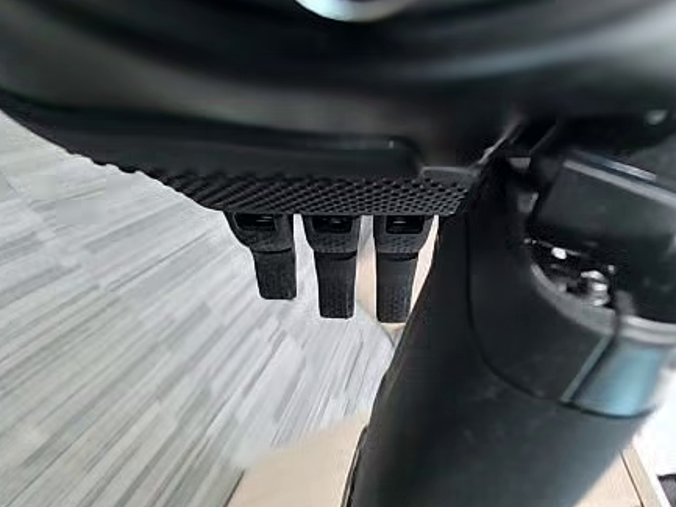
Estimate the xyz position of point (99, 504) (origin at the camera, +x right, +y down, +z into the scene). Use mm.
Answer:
(-395, 419, 798)

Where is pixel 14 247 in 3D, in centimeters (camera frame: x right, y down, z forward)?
(-59.1, -0.8, 93.7)

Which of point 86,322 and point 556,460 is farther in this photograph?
point 86,322

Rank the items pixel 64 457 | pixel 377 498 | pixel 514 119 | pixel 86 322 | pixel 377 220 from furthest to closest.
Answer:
pixel 86 322 → pixel 64 457 → pixel 377 220 → pixel 377 498 → pixel 514 119

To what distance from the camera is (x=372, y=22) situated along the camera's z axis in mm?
46

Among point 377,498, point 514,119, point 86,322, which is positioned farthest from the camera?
point 86,322

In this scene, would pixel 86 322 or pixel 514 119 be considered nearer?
pixel 514 119

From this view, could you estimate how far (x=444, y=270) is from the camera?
0.205ft

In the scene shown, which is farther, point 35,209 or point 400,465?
point 35,209

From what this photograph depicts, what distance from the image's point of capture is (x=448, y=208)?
84mm

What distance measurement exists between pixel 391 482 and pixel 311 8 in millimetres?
66

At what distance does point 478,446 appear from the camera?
0.201 feet

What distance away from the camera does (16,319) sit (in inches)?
33.91

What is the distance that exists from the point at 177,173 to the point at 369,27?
37 mm

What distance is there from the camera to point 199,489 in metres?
0.970

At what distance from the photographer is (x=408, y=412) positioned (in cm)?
6.8

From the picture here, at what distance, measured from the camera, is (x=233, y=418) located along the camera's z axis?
1.156 metres

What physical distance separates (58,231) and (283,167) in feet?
3.674

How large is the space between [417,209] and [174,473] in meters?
1.024

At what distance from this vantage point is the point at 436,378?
0.206ft

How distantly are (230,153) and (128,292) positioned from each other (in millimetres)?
1131

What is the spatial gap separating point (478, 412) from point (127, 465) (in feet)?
3.218

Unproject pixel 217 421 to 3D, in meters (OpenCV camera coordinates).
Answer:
(-0.279, 0.394, 1.110)
